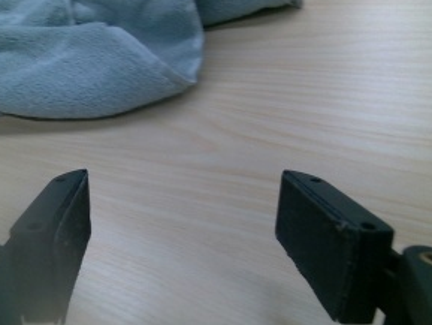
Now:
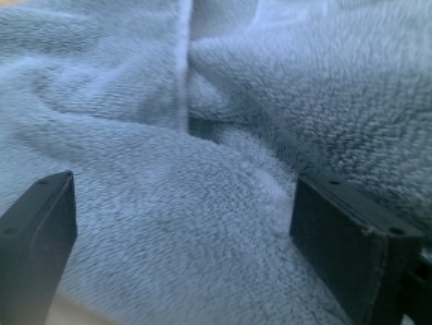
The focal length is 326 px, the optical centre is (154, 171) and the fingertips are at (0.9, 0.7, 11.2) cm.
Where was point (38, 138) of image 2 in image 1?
out of view
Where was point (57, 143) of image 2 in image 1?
[0, 38]
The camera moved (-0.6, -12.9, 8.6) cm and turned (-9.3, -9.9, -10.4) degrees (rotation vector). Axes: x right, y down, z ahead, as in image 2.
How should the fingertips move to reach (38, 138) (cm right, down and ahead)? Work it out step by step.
Same point in image 1: out of view, so can't triangulate
Estimated depth ≈ 14.8 cm
Right of the camera = (x - centre x) × depth / focal length = (38 - 154) × 14.8 / 326 = -5.3 cm
Down from the camera = (y - centre y) × depth / focal length = (138 - 171) × 14.8 / 326 = -1.5 cm
From the fingertips = (right, down, depth) - fingertips = (-5.3, -1.5, 14.8) - (0.9, 0.7, 11.2) = (-6.2, -2.2, 3.6) cm
Is that point where the fingertips would close? no
